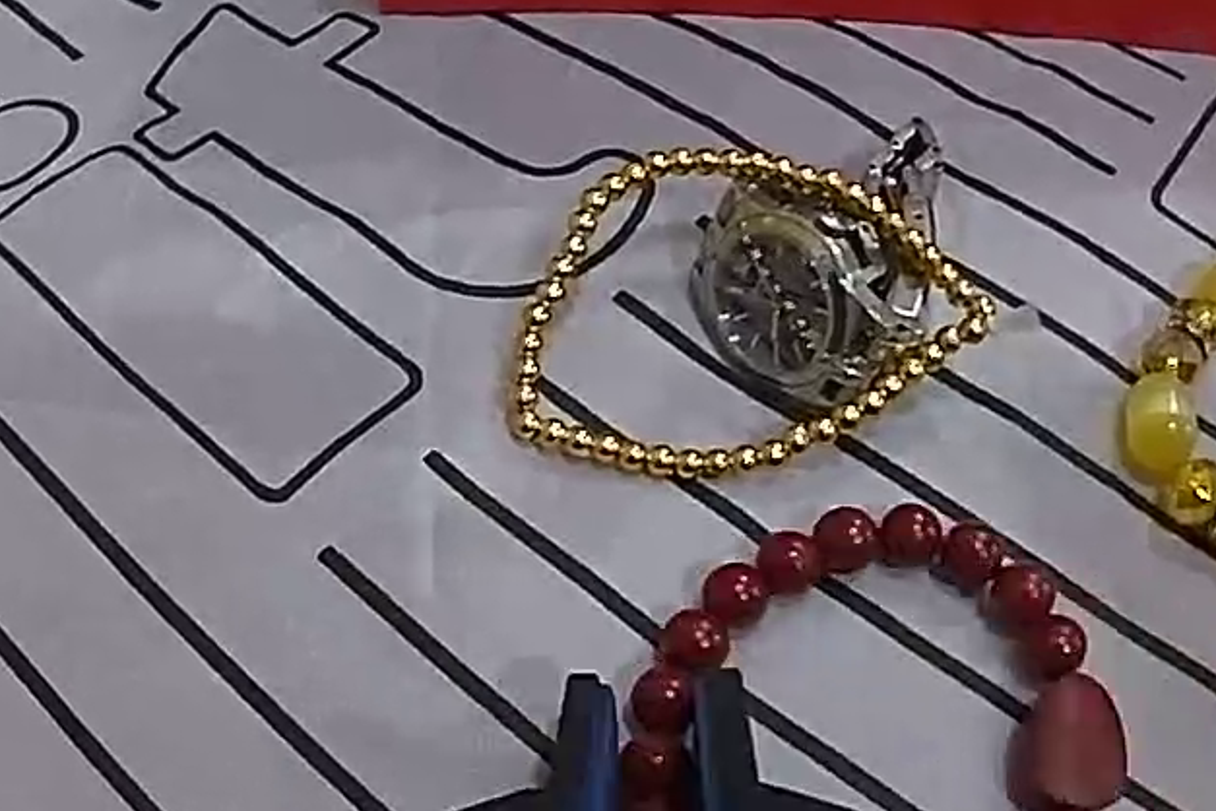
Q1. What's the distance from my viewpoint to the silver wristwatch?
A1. 152 mm

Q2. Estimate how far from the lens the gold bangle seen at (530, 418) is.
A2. 149 mm

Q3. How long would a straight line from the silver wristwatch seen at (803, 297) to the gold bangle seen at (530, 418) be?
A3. 38 mm

